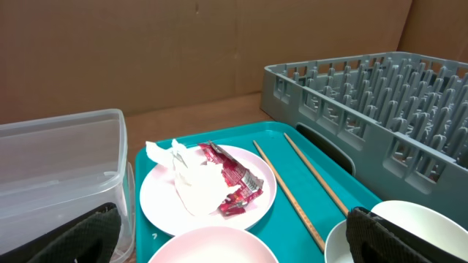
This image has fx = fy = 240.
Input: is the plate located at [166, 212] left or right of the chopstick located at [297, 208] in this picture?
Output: left
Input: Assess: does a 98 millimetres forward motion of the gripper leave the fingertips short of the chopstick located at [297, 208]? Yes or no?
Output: yes
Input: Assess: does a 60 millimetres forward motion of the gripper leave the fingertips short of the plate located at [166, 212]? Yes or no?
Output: yes
